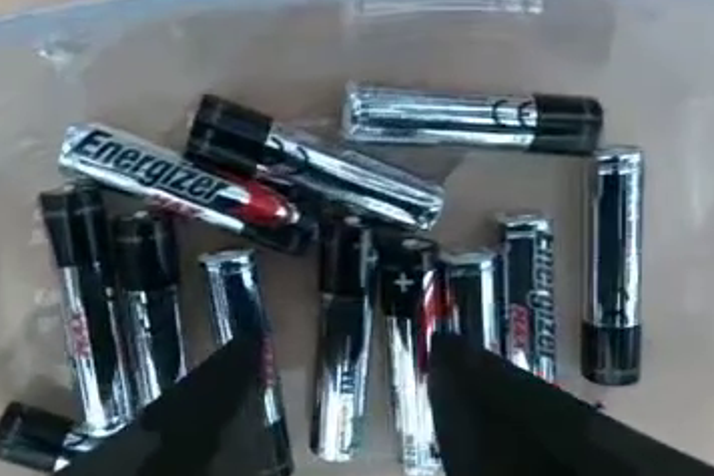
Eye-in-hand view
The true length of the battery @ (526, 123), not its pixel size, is 4.7 cm.
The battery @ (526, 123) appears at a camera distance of 11.7 cm.
